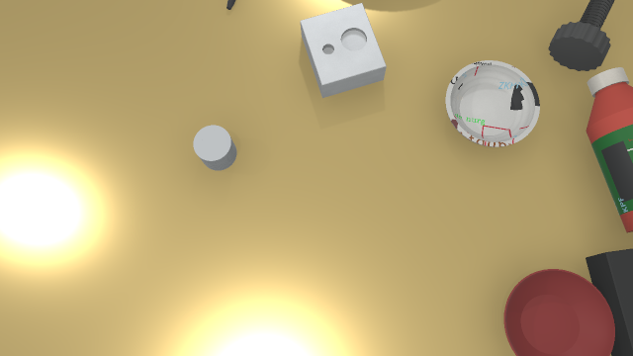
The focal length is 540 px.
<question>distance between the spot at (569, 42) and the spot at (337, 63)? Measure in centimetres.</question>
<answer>20.5 centimetres.</answer>
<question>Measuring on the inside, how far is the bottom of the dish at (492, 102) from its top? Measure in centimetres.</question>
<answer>1.6 centimetres.</answer>
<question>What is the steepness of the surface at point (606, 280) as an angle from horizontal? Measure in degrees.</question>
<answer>90°.</answer>
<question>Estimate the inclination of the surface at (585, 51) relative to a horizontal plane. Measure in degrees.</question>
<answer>90°.</answer>
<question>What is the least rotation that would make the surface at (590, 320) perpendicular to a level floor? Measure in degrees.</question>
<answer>51°.</answer>
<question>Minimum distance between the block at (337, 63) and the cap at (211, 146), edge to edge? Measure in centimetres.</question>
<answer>9.3 centimetres.</answer>
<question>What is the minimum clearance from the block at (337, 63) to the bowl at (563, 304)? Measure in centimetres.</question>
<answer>21.5 centimetres.</answer>
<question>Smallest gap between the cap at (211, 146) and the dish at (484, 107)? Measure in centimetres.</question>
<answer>19.3 centimetres.</answer>
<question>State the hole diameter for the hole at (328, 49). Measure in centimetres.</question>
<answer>1.1 centimetres.</answer>
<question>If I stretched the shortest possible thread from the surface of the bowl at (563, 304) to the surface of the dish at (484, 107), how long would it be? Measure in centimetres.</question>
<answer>10.9 centimetres.</answer>
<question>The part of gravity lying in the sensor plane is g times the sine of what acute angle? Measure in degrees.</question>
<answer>15°.</answer>
